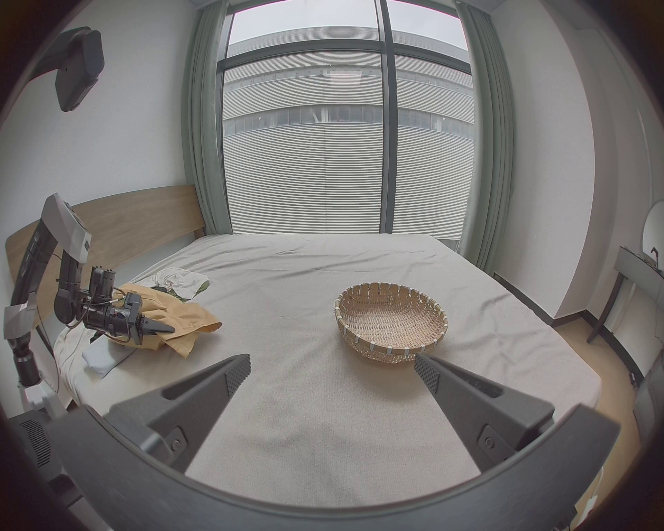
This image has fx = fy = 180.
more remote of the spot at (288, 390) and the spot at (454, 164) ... the spot at (454, 164)
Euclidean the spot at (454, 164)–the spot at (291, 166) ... 132.7 centimetres
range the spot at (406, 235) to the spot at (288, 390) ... 132.4 centimetres
